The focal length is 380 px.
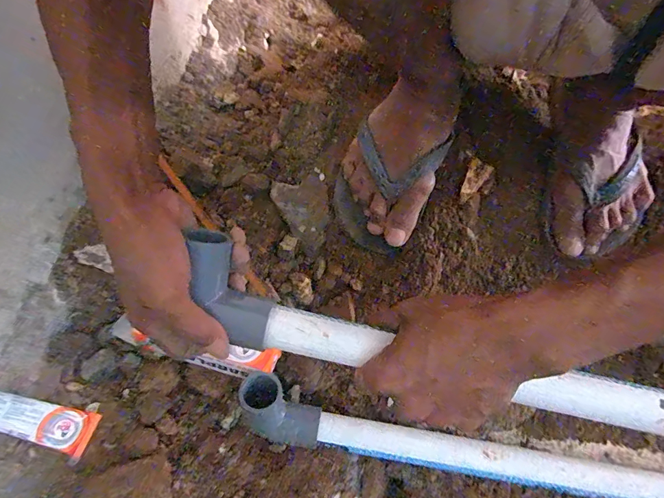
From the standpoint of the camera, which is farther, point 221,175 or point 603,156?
point 221,175

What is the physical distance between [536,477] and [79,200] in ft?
1.817

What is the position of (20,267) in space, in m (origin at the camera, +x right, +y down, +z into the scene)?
(-0.309, 0.019, 0.378)

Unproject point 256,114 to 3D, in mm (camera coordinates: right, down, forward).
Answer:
(-118, -209, 597)

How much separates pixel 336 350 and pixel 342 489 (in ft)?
0.664

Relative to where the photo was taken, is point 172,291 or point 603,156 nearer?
point 172,291

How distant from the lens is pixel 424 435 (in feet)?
1.237

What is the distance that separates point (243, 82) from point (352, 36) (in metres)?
0.212

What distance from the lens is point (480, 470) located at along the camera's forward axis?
1.199 ft

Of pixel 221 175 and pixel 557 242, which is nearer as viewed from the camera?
pixel 557 242

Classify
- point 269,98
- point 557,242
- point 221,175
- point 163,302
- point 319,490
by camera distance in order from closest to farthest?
point 163,302 < point 319,490 < point 557,242 < point 221,175 < point 269,98

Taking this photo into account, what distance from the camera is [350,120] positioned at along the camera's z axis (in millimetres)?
466

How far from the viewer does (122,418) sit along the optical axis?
388 millimetres

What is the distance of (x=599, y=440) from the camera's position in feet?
1.337

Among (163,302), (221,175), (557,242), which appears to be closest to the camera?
(163,302)

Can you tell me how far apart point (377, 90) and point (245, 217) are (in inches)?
8.74

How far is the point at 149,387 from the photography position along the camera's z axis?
398 millimetres

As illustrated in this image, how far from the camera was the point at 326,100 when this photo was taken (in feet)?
1.598

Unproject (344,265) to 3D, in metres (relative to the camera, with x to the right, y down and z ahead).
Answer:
(0.014, 0.019, 0.439)

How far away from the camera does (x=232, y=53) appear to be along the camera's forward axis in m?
0.673

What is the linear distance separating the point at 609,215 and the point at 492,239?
0.377 feet

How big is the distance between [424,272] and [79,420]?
379 mm

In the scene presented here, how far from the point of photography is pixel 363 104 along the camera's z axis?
46.6 cm
